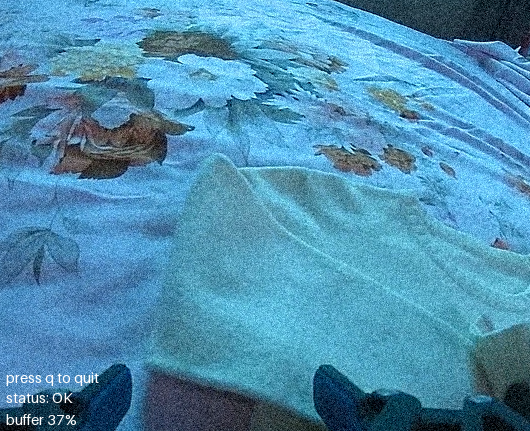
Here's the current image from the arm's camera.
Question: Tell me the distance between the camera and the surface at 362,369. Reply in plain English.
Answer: Along the camera's viewing axis, the surface at 362,369 is 8.0 inches out.

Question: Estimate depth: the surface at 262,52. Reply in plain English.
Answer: The surface at 262,52 has a depth from the camera of 20.9 inches.

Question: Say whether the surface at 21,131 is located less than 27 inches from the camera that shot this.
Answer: Yes

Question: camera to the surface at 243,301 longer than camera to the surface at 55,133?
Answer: No

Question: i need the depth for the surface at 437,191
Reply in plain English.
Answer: Looking through the camera, the surface at 437,191 is about 15.3 inches away.

